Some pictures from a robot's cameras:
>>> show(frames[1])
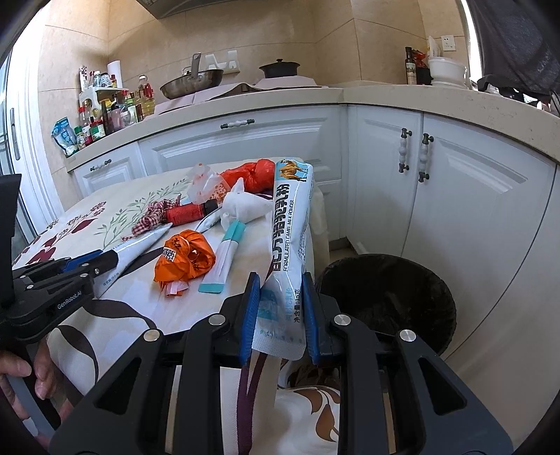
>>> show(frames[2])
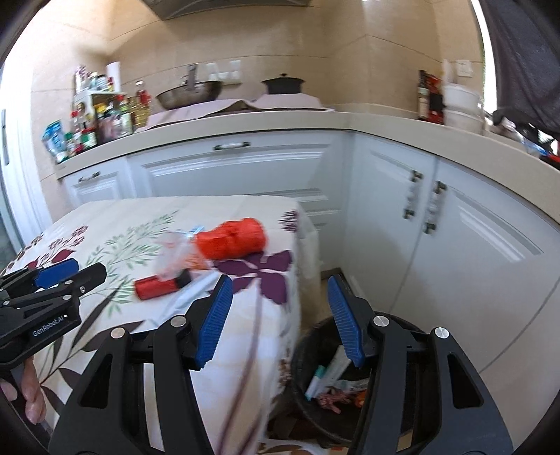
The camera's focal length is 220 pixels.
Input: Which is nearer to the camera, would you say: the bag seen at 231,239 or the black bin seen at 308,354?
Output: the bag
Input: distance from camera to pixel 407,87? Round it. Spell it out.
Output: sixty-six centimetres
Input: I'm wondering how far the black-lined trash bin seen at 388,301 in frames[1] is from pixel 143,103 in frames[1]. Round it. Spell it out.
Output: one hundred twenty-six centimetres
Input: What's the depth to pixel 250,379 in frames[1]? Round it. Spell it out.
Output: ten centimetres
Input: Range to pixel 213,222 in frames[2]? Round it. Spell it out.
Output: thirty-six centimetres
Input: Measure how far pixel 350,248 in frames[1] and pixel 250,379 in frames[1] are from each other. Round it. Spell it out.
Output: one hundred one centimetres
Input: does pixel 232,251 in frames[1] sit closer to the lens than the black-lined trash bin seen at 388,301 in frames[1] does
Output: yes
